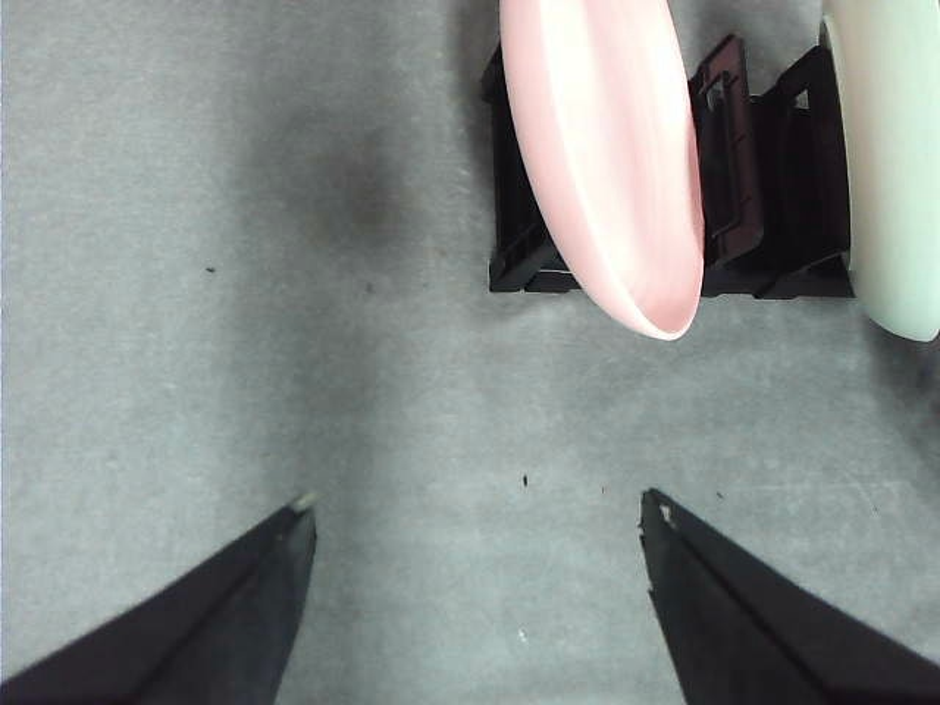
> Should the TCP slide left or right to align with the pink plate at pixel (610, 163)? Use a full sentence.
The side of the gripper that the pink plate at pixel (610, 163) is on is the right.
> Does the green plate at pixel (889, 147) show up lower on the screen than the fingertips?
No.
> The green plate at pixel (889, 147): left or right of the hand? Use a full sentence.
Measured against the claw, the green plate at pixel (889, 147) lies right.
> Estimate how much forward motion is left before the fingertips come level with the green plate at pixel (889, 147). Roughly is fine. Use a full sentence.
The along-axis distance from the fingertips to the green plate at pixel (889, 147) works out to 174 mm.
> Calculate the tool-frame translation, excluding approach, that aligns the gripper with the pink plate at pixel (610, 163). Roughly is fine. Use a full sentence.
The in-plane displacement from the gripper axis to the pink plate at pixel (610, 163) amounts to 60 mm to the right and 44 mm up.
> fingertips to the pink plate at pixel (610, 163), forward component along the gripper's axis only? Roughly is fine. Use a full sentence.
Along where the gripper points, the separation between its tips and the pink plate at pixel (610, 163) is 221 mm.
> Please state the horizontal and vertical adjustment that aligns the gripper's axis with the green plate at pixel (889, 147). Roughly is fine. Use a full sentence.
To line the gripper up with the green plate at pixel (889, 147) in its own frame, it should move 162 mm to the right and 54 mm up.
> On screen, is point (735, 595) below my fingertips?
Yes.
